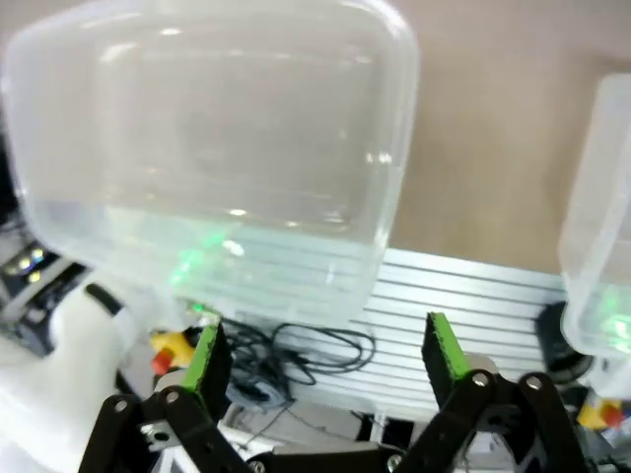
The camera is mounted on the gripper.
Measure how much further back the surface at column 497, row 362 is relative to the surface at column 165, row 213. Round it.
7 inches.
What's the distance from my viewpoint to the surface at column 528, row 234? Round it.
11 inches.
Which of these is closer to the viewer: the surface at column 543, row 417 or the surface at column 417, row 264?
The surface at column 543, row 417.
If you measured from the camera, how much farther would the surface at column 359, row 319 be than the surface at column 250, row 31? Round it.
12 inches.
Q: distance between the surface at column 165, row 213 and the surface at column 497, row 362? Round it.
22 inches.
